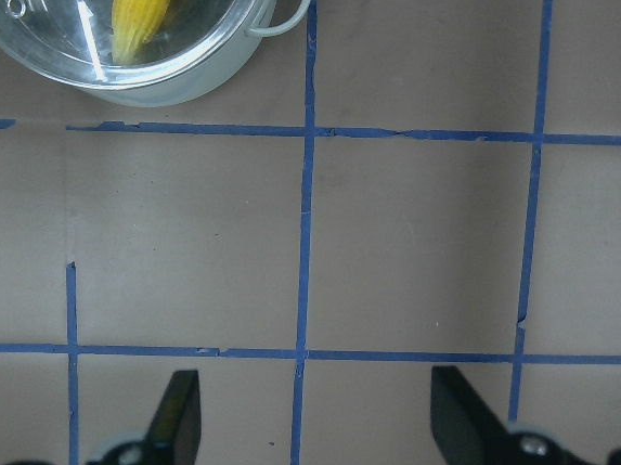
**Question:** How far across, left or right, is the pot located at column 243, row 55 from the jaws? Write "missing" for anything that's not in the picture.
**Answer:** Taken left-right from the claw, the pot located at column 243, row 55 is located 42 mm left.

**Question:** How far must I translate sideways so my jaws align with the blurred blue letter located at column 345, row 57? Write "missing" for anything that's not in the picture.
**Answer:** missing

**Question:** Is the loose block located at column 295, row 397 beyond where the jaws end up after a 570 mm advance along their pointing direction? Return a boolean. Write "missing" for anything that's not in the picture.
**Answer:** missing

